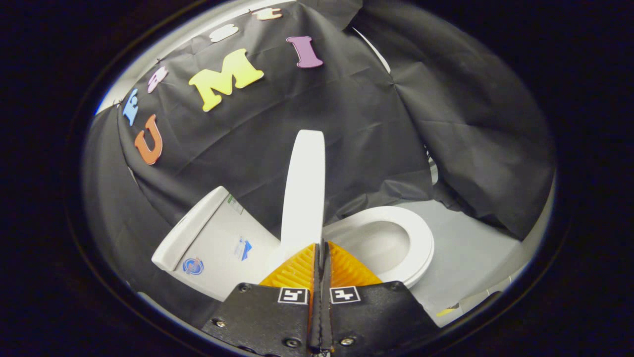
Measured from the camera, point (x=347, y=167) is 1.058 meters away.
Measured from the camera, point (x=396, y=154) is 0.999 meters away.
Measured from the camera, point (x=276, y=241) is 0.547 meters away.
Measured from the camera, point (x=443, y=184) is 0.928 meters away.
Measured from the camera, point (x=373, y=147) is 1.014 meters away.
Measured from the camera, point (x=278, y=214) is 1.103 meters away.
